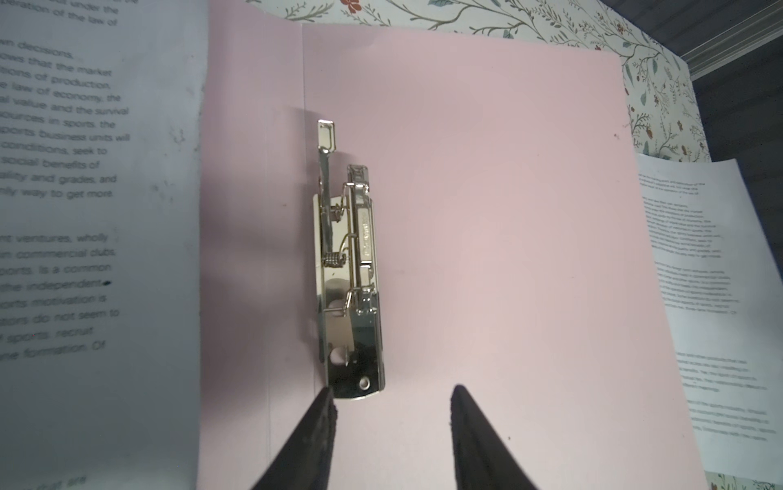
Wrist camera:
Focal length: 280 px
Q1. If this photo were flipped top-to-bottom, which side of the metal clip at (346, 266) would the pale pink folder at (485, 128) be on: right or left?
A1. right

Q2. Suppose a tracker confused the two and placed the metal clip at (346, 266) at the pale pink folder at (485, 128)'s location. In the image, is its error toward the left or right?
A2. right

